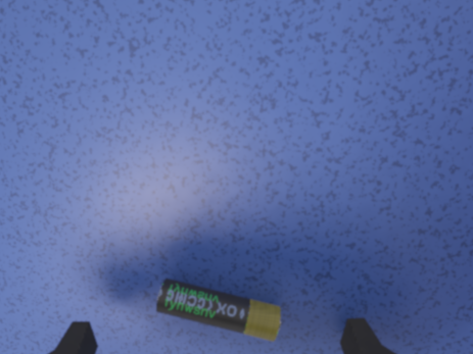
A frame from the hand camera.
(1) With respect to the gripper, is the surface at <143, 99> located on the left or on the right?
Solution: left
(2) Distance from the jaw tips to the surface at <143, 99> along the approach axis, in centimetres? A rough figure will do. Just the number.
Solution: 3
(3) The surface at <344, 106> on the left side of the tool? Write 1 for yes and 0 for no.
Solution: 0
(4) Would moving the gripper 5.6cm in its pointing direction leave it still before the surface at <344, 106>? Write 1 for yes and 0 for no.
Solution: 0
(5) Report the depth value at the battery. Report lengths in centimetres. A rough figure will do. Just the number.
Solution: 13
